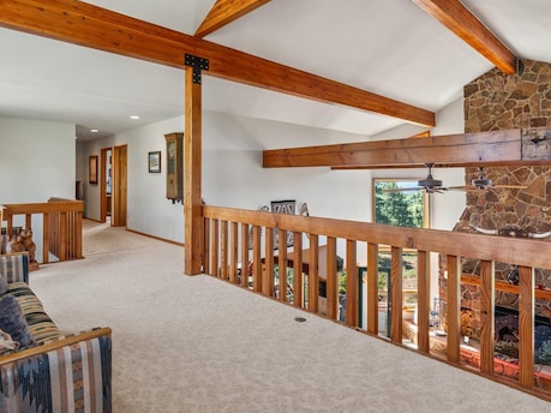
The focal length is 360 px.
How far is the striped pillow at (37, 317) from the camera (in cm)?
191.2
